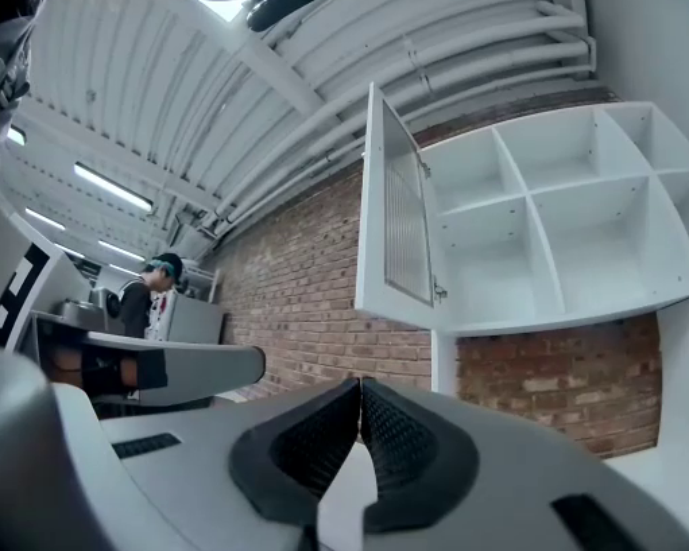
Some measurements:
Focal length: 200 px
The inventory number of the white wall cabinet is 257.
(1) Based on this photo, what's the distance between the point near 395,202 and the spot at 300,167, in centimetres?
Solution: 146.3
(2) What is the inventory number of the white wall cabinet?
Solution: It is 257.
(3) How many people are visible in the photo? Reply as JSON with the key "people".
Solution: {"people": 1}
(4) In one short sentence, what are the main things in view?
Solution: A white cabinet with an open door, a brick wall, a person in a cap, ceiling pipes and a black gripper are in view.
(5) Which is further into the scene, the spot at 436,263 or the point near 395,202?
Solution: spot at 436,263
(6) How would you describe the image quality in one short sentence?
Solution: The image has strong wide-angle distortion, with straight lines appearing curved.
